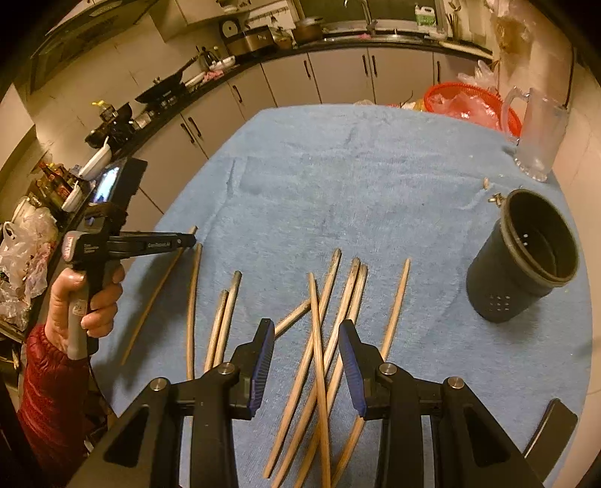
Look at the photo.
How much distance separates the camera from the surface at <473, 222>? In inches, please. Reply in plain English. From the lens, the surface at <473, 222> is about 8 inches away.
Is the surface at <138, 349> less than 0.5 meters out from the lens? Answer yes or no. Yes
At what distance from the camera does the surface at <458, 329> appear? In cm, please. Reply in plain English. The range from the camera to the surface at <458, 329> is 17 centimeters.
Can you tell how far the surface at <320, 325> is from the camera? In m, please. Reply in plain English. The surface at <320, 325> is at a depth of 0.20 meters.
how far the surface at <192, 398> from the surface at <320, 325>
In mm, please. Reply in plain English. The surface at <320, 325> lies at a distance from the surface at <192, 398> of about 145 millimeters.
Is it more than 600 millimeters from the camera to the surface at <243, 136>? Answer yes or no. No
